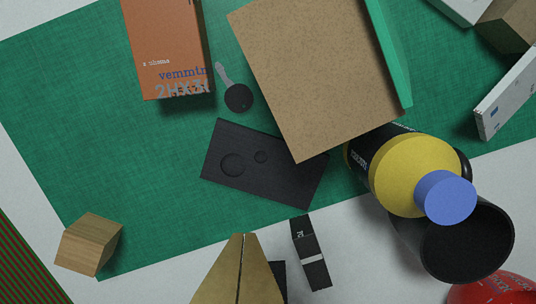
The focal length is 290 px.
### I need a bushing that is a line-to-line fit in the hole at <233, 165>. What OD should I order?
25 mm

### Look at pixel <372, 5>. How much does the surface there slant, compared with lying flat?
25 degrees

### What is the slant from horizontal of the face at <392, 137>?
89 degrees

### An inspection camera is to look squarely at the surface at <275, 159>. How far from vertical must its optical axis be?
0 degrees

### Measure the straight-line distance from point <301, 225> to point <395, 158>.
125 mm

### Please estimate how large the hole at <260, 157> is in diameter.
13 mm

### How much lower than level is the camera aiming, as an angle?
75 degrees

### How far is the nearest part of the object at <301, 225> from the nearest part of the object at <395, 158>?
62 mm

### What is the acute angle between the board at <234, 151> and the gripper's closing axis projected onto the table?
19 degrees

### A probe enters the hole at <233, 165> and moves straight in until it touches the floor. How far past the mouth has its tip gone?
6 mm

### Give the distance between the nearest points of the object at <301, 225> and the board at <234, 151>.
6 mm

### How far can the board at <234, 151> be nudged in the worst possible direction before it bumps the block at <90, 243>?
100 mm

